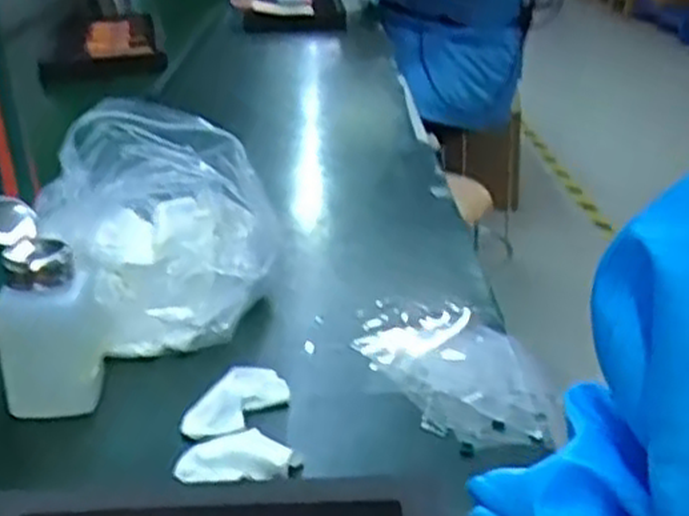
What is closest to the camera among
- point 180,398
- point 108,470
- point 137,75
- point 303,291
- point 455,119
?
point 108,470

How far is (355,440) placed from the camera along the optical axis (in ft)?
1.601

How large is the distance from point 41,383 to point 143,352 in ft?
0.262

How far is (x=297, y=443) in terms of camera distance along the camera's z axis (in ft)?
1.597

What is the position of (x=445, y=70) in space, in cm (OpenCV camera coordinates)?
(22.3, -41.3, 183.2)

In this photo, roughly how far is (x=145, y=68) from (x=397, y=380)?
996 mm

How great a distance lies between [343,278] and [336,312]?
46 millimetres

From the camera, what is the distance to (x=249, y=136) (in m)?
1.554

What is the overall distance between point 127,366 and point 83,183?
0.430 feet

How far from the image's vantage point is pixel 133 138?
59.6cm

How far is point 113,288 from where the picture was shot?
22.52 inches

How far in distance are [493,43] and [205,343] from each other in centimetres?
146.4

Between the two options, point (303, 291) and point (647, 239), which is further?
point (303, 291)

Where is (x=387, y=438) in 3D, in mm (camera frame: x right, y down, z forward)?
(25, 106, 493)

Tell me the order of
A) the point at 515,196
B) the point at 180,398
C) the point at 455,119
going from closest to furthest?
1. the point at 180,398
2. the point at 455,119
3. the point at 515,196

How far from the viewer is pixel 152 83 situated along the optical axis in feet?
4.375

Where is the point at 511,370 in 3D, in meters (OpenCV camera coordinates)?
(0.111, 0.075, 0.557)

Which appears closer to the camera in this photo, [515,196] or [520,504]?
[520,504]

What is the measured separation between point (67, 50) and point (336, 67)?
0.504 m

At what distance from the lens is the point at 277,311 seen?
643 millimetres

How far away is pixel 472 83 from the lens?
190.5cm

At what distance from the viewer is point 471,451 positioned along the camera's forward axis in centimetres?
48.4
